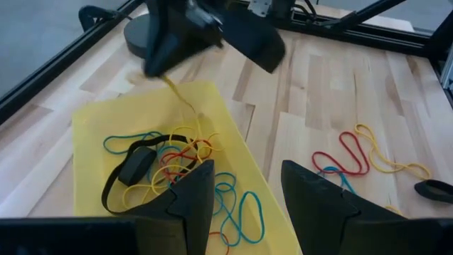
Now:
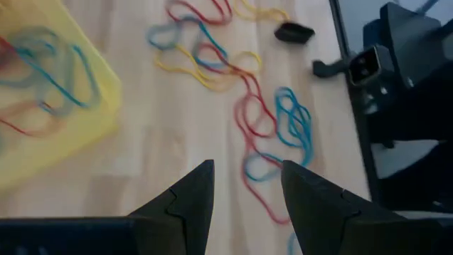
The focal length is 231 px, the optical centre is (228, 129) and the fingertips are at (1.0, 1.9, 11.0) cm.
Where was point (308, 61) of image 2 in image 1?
out of view
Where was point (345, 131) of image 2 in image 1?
out of view
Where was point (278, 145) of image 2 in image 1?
out of view
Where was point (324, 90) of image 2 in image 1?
out of view
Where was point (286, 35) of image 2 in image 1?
[430, 193]
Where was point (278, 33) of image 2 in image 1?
[419, 189]
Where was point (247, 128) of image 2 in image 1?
out of view
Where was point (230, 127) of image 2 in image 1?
out of view
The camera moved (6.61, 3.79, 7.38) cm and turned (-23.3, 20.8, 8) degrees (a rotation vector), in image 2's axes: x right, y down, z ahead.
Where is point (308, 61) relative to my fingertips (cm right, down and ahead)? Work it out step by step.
In image 1: out of view, so can't triangulate
Depth by eye ≈ 32.5 cm
Right of the camera = (x − centre x) × depth / focal length = (308 − 228) × 32.5 / 231 = 11.3 cm
Down from the camera = (y − centre y) × depth / focal length = (61 − 129) × 32.5 / 231 = -9.6 cm
Offset = (right, down, depth) − fingertips = (11.3, -9.6, 32.5) − (1.0, 1.9, 11.0) = (10.3, -11.5, 21.5) cm
Between the fingers? no
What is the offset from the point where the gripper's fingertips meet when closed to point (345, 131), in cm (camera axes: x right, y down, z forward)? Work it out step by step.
In image 1: out of view, so can't triangulate
Depth by eye ≈ 30.8 cm
Right of the camera ≈ 15.8 cm
Down from the camera ≈ 0.2 cm
Offset = (right, down, depth) − fingertips = (15.8, 0.2, 30.8) − (1.0, 1.9, 11.0) = (14.8, -1.7, 19.8) cm
Between the fingers? no
